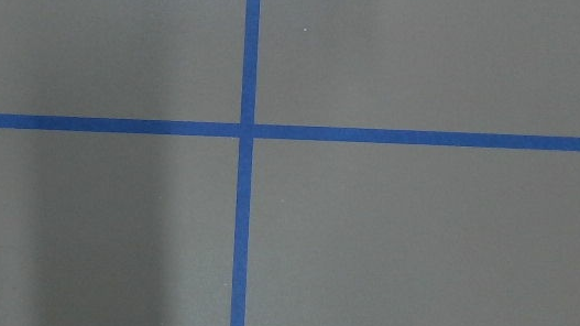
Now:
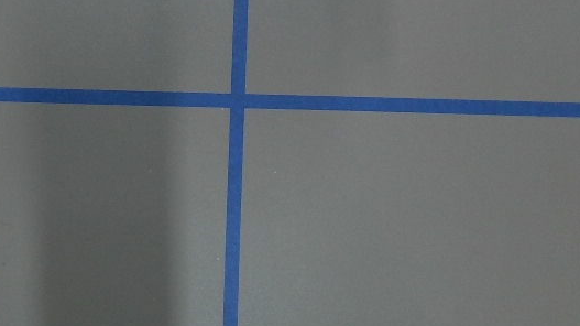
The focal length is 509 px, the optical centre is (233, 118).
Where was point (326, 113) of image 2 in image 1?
[332, 144]
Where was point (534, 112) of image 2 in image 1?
[530, 146]
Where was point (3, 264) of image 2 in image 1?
[14, 289]
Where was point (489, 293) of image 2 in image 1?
[486, 319]
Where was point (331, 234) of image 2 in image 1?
[336, 261]
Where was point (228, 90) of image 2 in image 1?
[237, 120]
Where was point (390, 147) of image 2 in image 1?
[392, 177]
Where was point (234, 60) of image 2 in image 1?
[244, 91]
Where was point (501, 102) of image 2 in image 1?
[499, 136]
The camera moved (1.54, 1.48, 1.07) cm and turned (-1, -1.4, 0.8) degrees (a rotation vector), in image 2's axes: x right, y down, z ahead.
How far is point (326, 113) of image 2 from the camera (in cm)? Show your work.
Same point in image 1: (332, 144)
Lens distortion: small
With the camera's turn undone = (332, 144) rotated by (1, 1.4, -0.8) degrees = (345, 134)
Parallax in y = 134 - 113 = 21 px
Pixels from centre = 134 - 118 = 16 px
Depth = (focal length · move down - pixels from centre · move ahead) / parallax = (509 · 1.48 - 16 · 1.07) / 21 = (753.32 - 17.12) / 21 = 736.2 / 21 = 35.1 cm
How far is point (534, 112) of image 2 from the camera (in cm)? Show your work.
Same point in image 1: (530, 146)
Lens distortion: small
With the camera's turn undone = (530, 146) rotated by (1, 1.4, -0.8) degrees = (547, 133)
Parallax in y = 133 - 112 = 21 px
Pixels from centre = 133 - 118 = 15 px
Depth = (focal length · move down - pixels from centre · move ahead) / parallax = (509 · 1.48 - 15 · 1.07) / 21 = (753.32 - 16.05) / 21 = 737.27 / 21 = 35.1 cm
